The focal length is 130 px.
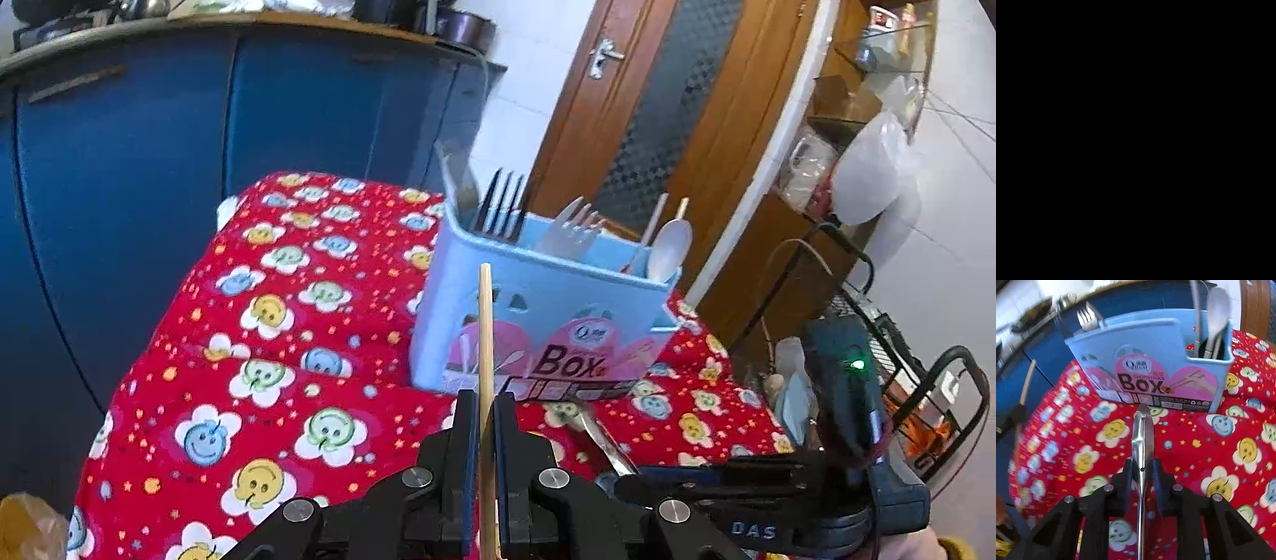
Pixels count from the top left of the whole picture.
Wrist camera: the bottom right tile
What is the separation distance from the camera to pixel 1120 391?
17.2cm

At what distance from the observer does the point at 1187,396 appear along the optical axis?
13.6 centimetres

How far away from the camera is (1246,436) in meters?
0.108

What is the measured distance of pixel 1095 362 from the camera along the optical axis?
0.468ft

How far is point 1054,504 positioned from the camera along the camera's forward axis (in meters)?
0.131

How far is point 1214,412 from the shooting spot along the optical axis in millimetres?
147

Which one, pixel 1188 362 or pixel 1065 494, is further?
pixel 1065 494

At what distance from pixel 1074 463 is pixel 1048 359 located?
2.019 ft

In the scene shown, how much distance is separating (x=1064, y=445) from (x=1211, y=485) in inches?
7.97

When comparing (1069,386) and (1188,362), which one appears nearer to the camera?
(1188,362)

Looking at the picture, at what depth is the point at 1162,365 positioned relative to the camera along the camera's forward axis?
11.5 cm

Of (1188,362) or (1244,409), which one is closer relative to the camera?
(1188,362)

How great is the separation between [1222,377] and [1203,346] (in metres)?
0.046

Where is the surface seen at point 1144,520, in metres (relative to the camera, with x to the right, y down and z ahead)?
(0.006, 0.085, 0.089)

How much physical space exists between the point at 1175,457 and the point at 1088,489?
0.107 m

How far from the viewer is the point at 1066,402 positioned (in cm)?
23.7

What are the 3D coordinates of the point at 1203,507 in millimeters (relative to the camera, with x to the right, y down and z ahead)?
(39, 51, 57)

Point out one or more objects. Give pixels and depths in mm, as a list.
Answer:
- flat metal utensil (1143,430): 130 mm
- box (1141,338): 97 mm
